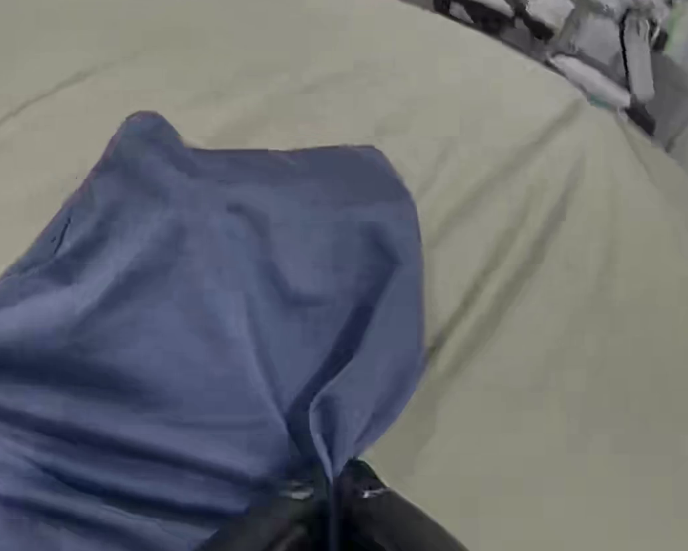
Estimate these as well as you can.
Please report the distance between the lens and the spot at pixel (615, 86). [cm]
149.4 cm

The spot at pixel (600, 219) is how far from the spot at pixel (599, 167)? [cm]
11.0 cm

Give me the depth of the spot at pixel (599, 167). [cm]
31.8 cm

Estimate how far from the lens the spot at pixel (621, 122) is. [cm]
51.5 cm

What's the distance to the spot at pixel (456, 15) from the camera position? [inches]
104.6 in

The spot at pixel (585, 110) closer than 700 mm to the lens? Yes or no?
yes

